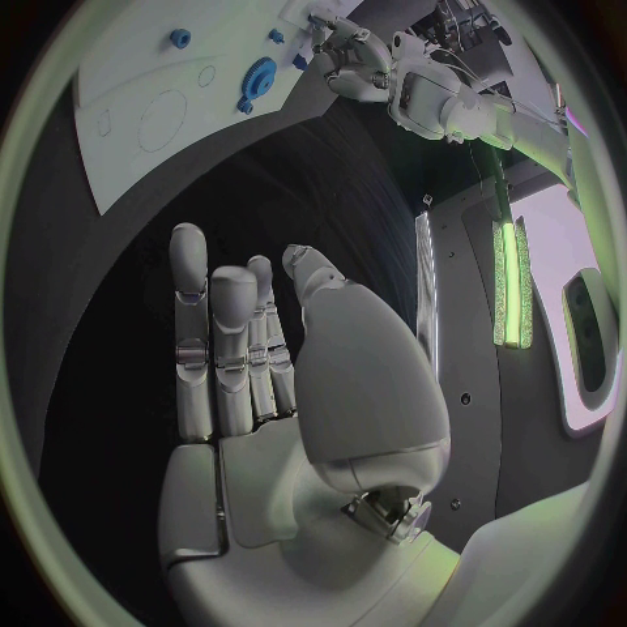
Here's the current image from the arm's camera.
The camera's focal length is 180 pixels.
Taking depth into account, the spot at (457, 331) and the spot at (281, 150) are 182.5 cm apart.
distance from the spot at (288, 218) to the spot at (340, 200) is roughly 53.1 cm
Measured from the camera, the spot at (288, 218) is 78.3 cm away.
